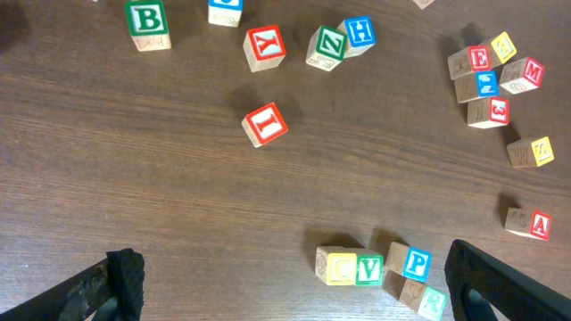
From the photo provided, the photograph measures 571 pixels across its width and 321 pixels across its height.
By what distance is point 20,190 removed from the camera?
0.235 metres

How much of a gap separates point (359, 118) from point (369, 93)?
3.3cm

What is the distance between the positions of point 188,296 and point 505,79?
461mm

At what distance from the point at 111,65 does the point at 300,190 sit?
212 millimetres

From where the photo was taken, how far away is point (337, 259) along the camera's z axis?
0.276 meters

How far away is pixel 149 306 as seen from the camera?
0.842ft

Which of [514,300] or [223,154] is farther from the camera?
[223,154]

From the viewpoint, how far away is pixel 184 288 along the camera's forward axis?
0.871 feet

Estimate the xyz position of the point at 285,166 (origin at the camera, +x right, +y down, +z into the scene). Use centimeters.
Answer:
(0.0, 0.5, 29.9)

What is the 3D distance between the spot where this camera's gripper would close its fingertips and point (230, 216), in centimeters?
19.4

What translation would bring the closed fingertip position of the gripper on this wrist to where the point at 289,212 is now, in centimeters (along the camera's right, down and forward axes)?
(0.5, 1.9, 20.2)

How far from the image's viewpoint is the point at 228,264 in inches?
10.93

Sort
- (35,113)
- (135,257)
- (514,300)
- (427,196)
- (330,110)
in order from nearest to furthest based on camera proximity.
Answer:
(514,300) < (135,257) < (35,113) < (330,110) < (427,196)

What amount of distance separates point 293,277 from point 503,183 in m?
0.307

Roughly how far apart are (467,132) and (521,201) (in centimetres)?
12.6

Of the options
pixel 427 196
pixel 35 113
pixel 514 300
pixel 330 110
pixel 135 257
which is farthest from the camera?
pixel 427 196

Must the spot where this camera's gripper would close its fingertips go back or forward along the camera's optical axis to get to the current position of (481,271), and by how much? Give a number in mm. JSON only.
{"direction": "back", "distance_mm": 22}

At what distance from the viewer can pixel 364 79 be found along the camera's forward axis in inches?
13.04

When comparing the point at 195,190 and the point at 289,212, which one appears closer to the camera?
the point at 195,190

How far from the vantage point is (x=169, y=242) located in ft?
0.867

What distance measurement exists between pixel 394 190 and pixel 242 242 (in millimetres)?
181

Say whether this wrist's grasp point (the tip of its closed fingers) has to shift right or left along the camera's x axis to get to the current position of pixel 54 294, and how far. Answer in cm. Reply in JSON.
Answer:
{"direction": "left", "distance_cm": 5.0}

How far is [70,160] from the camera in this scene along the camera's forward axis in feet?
0.808

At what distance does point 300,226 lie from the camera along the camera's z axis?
0.299 metres

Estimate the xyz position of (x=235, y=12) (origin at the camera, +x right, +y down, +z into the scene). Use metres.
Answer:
(-0.046, -0.136, 0.264)

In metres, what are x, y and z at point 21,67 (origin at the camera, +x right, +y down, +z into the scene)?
(-0.221, -0.079, 0.240)
